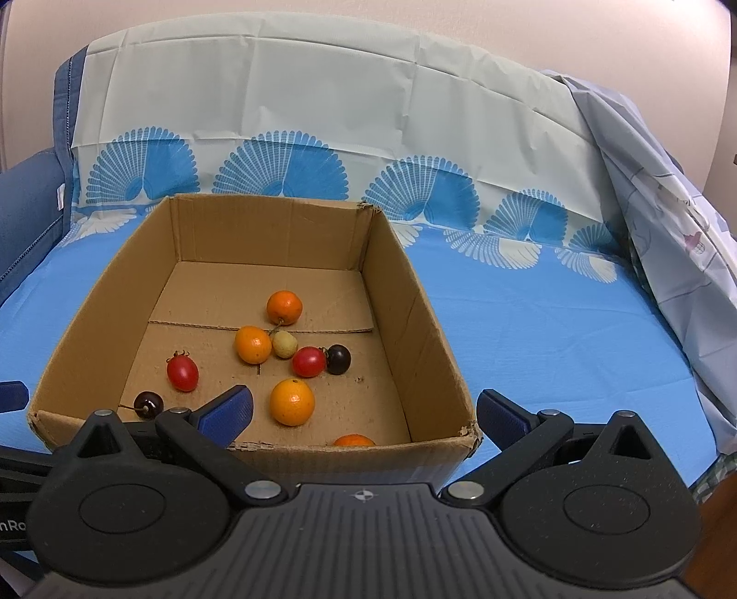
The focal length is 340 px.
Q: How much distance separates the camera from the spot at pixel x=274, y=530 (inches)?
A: Around 1.8in.
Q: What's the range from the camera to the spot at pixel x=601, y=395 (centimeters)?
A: Around 39.4cm.
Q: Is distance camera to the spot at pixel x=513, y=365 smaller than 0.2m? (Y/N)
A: N.
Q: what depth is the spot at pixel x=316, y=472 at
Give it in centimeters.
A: Around 17.3cm.
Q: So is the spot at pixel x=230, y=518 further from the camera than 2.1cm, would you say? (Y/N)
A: Y.
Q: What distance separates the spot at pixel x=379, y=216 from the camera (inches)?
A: Around 16.9in.
